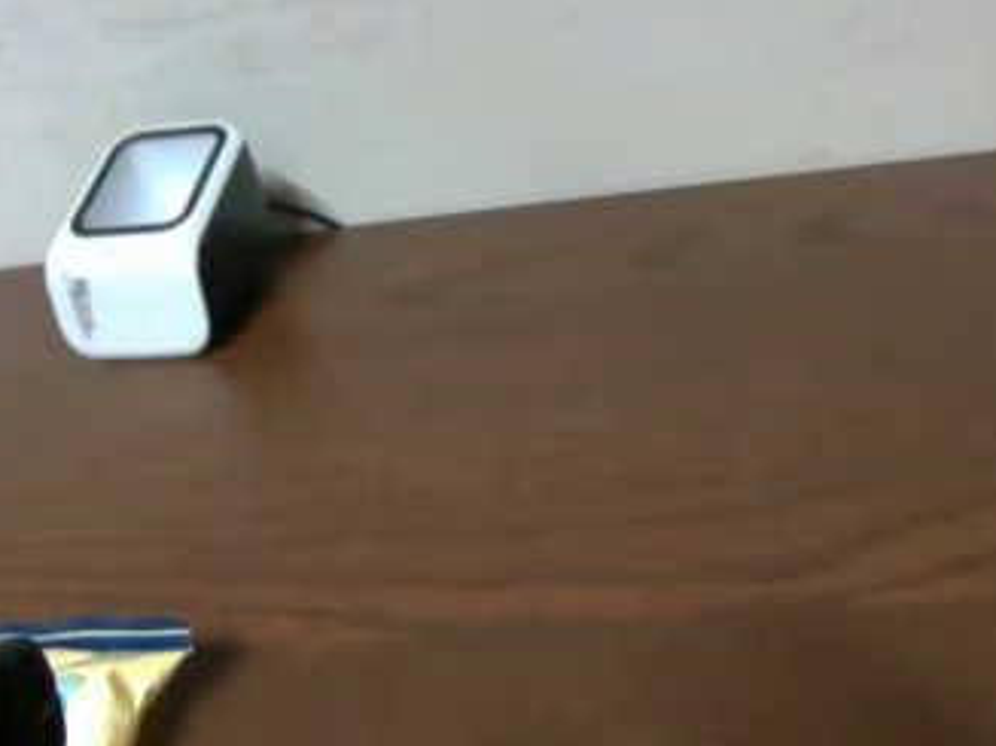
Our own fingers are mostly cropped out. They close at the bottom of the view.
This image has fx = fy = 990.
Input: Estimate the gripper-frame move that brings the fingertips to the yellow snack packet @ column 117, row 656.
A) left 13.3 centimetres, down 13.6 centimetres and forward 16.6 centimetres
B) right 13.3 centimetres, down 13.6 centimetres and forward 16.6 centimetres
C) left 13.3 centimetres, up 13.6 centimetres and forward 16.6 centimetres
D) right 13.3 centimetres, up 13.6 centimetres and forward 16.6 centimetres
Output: A
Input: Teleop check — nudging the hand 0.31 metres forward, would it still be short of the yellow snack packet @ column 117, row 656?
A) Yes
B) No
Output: B
